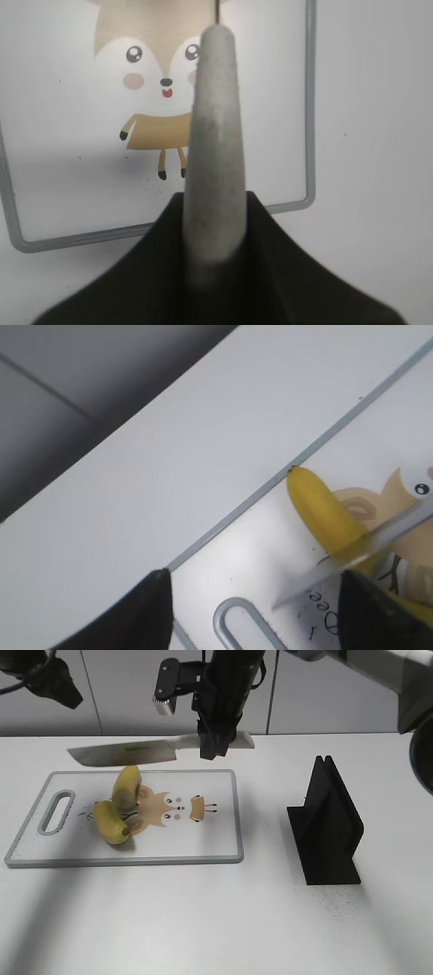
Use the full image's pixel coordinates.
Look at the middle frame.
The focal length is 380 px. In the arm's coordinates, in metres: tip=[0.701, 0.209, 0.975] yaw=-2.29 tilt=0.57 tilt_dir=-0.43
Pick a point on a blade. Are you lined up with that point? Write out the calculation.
Blade: pixel (399, 528)
Going straight down, the gripper lands at: (293, 580)
Error right in the picture ≈ 0.083 m
Error up in the picture ≈ 0.042 m
Picture right, in the arm's axes = (cos(yaw), sin(yaw)) = (cos(-2.29), sin(-2.29)) = (-0.659, -0.752)
Picture up, in the arm's axes = (-sin(yaw), cos(yaw)) = (0.752, -0.659)
Move = error right · picture right + error up · picture up = 0.083 · (-0.659, -0.752) + 0.042 · (0.752, -0.659) = (-0.023, -0.090) m
Target = tip + move = (0.701, 0.209) + (-0.023, -0.090) = (0.678, 0.119) m
Length of the move = √((-0.023)² + (-0.090)²) = 0.093 m
Lined up (within 0.02 m)? 0.093 ≥ 0.02, so no
